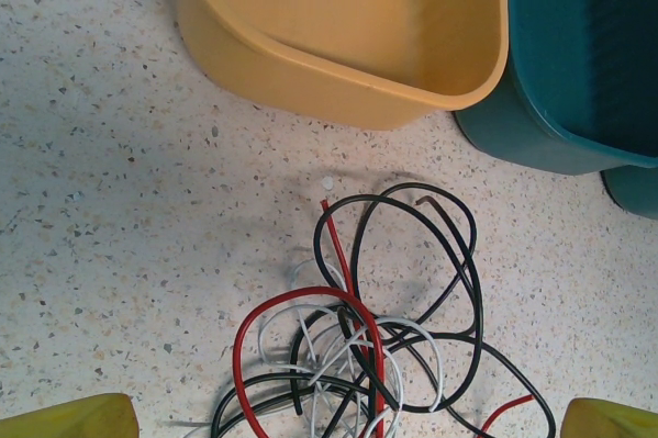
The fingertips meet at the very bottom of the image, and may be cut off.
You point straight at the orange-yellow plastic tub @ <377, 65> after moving 16 millimeters to the right and 62 millimeters up.
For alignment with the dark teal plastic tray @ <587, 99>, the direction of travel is right.
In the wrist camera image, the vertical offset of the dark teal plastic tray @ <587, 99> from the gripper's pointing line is 36 millimeters up.
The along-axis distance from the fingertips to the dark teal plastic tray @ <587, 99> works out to 296 millimeters.
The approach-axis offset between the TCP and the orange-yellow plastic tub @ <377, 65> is 213 millimeters.
